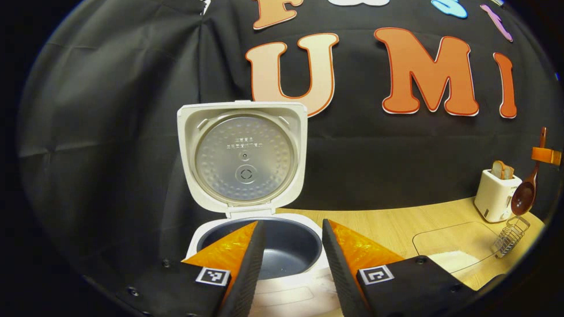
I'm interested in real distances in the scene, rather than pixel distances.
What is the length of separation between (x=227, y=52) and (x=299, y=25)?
0.344 meters

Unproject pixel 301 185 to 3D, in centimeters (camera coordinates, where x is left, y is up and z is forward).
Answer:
(-4.1, -6.6, 38.9)

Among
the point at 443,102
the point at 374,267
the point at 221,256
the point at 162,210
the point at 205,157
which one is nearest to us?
the point at 374,267

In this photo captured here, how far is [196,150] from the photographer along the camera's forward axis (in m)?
0.307

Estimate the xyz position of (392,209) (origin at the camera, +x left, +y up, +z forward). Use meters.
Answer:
(-0.398, -0.221, 0.568)

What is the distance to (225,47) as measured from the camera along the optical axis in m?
0.640

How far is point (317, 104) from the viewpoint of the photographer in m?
0.504

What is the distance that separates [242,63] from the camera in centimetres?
62.5

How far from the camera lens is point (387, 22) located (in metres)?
0.353

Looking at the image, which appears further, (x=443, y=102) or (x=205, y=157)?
(x=443, y=102)

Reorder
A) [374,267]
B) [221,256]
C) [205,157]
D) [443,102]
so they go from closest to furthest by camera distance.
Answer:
1. [374,267]
2. [221,256]
3. [205,157]
4. [443,102]

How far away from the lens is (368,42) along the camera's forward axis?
0.392m

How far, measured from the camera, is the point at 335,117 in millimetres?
501

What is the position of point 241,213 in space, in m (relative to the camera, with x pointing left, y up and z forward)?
(0.086, -0.134, 0.370)

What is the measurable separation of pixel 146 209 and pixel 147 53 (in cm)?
65.9

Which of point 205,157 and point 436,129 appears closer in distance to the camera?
point 205,157

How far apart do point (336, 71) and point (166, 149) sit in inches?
25.43

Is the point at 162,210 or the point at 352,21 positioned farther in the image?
the point at 162,210

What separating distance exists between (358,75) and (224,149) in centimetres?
41.7

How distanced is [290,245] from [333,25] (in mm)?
711

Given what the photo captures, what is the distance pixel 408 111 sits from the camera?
414 millimetres

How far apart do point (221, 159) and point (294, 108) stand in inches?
6.79

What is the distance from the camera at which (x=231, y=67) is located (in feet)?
2.141
